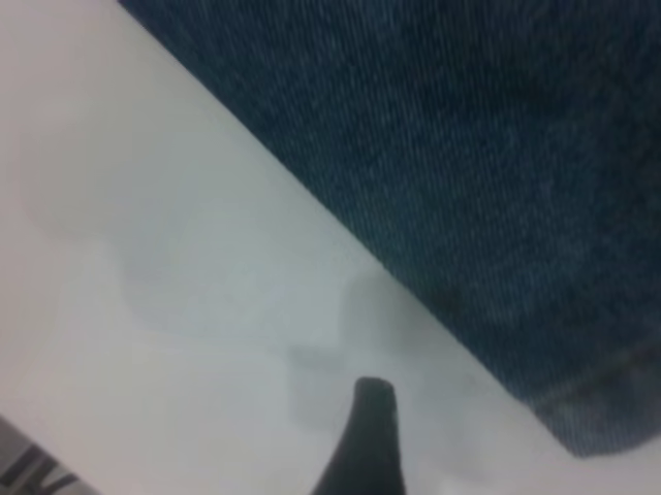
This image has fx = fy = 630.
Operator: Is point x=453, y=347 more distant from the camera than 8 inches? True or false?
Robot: false
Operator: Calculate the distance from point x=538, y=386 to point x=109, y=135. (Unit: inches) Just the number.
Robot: 4.4
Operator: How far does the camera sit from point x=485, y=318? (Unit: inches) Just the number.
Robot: 5.5
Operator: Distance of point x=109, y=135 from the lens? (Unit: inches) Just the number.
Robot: 5.5
